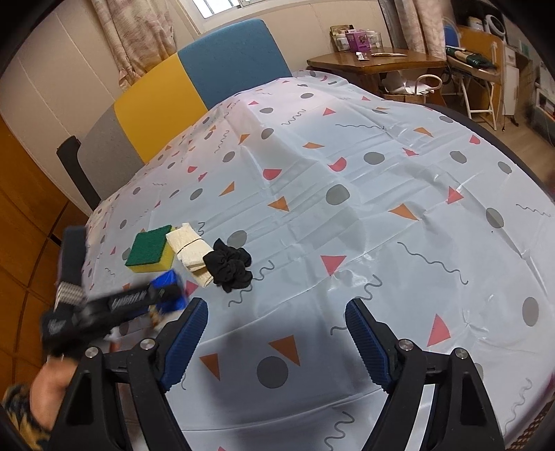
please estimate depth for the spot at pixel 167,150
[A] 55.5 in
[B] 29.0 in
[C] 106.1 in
B

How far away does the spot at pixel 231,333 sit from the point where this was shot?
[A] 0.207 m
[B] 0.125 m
A

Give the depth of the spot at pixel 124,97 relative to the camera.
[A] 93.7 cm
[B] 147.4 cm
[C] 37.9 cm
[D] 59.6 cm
D

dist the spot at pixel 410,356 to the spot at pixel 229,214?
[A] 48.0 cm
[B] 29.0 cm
B

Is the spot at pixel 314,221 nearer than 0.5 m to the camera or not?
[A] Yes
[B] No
A

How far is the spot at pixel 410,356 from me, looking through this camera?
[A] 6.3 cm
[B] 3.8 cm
A

